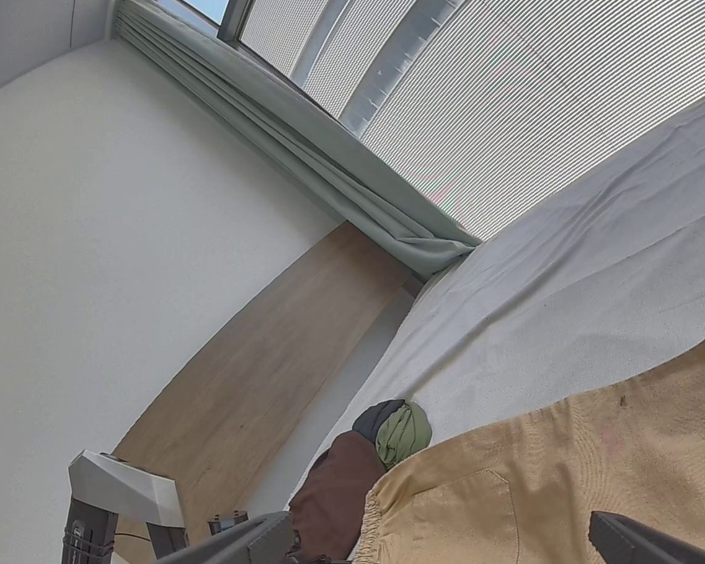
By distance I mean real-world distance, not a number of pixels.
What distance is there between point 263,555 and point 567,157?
4.136 ft

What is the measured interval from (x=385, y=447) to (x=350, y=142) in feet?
3.78

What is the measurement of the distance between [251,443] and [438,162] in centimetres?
117.3

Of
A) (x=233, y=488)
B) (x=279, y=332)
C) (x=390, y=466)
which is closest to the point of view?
(x=390, y=466)

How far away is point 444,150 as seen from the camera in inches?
46.45

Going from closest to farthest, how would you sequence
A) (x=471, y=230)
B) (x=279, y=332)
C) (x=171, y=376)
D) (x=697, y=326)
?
(x=697, y=326)
(x=171, y=376)
(x=279, y=332)
(x=471, y=230)

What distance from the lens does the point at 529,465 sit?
21.1 centimetres

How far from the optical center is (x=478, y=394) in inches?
16.71

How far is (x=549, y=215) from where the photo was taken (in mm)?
795

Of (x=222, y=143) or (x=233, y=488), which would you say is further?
(x=222, y=143)

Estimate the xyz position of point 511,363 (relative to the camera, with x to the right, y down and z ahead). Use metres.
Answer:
(0.227, 0.112, 0.413)

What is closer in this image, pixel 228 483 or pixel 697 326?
pixel 697 326

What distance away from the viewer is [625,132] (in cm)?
78.4

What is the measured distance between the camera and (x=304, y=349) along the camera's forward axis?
1118mm

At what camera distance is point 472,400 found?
1.408ft

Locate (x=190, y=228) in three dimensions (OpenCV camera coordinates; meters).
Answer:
(-0.629, -0.219, 1.249)

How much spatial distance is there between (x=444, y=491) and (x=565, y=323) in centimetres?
27.5

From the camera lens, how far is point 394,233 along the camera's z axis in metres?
1.35

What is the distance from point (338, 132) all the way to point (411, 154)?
0.30 metres

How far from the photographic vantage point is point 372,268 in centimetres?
142.2

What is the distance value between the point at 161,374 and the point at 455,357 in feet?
2.88

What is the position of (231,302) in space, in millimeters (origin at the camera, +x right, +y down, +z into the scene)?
(-430, 61, 1155)

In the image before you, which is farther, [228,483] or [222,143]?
[222,143]
